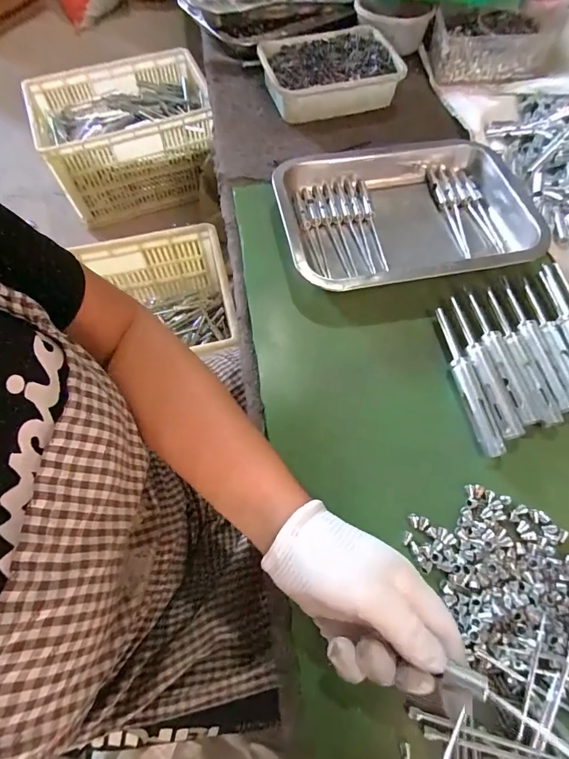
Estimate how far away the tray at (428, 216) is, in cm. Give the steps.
Endpoints: (285, 233), (530, 196)
Physical span ≈ 27.0 cm
Span in pixels = √((530 - 285)² + (233 - 196)²) = 248 px
Focal length ≈ 400 px
Depth = focal length · physical span / span in pixels = 400 · 27.0 / 248 = 43.5 cm
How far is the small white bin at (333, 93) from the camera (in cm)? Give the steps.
Endpoints: (265, 86), (405, 63)
Physical span ≈ 19.3 cm
Span in pixels = √((405 - 265)² + (86 - 63)²) = 142 px
Depth = focal length · physical span / span in pixels = 400 · 19.3 / 142 = 54.4 cm
